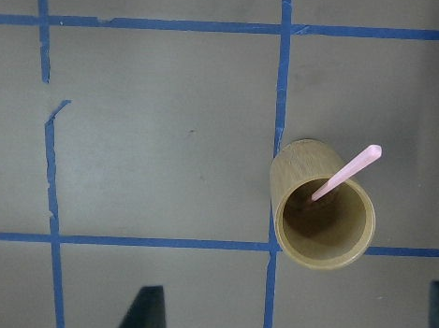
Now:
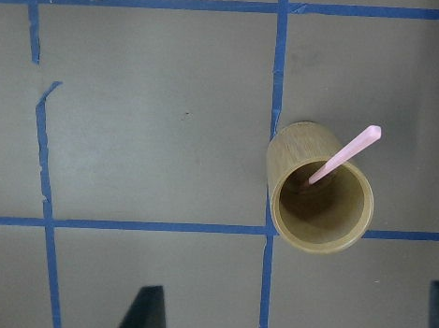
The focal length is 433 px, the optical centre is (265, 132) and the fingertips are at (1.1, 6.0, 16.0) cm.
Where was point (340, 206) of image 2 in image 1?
[342, 223]
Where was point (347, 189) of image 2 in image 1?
[349, 206]
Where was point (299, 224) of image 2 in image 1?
[302, 241]
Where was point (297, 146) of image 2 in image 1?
[300, 163]
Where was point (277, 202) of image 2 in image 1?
[281, 219]
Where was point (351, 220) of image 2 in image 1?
[353, 236]
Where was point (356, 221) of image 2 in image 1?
[358, 238]
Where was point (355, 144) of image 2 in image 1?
[356, 162]
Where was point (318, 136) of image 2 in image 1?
[321, 154]
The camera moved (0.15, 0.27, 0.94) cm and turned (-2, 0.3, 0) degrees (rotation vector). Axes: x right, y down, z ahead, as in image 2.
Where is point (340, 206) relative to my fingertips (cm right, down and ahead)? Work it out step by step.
In image 1: (342, 223)
Lens distortion: small
Without the rotation = (342, 223) rotated by (2, -0.3, 0) degrees = (339, 207)
Disparity in x = 339 - 340 = -1 px, too small to triangulate
Depth: about 39.0 cm
Right of the camera = (x - centre x) * depth / focal length = (340 - 265) * 39.0 / 433 = 6.8 cm
Down from the camera = (y - centre y) * depth / focal length = (206 - 132) * 39.0 / 433 = 6.7 cm
Offset = (right, down, depth) - fingertips = (6.8, 6.7, 39.0) - (1.1, 6.0, 16.0) = (5.7, 0.7, 23.0) cm
Between the fingers? no
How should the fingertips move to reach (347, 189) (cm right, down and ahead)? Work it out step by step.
In image 1: (349, 206)
Lens distortion: small
Without the rotation = (349, 206) rotated by (2, -0.3, 0) degrees = (346, 190)
Disparity in x = 346 - 347 = -1 px, too small to triangulate
Depth: about 38.6 cm
Right of the camera = (x - centre x) * depth / focal length = (347 - 265) * 38.6 / 433 = 7.3 cm
Down from the camera = (y - centre y) * depth / focal length = (189 - 132) * 38.6 / 433 = 5.1 cm
Offset = (right, down, depth) - fingertips = (7.3, 5.1, 38.6) - (1.1, 6.0, 16.0) = (6.2, -0.9, 22.6) cm
Between the fingers? no
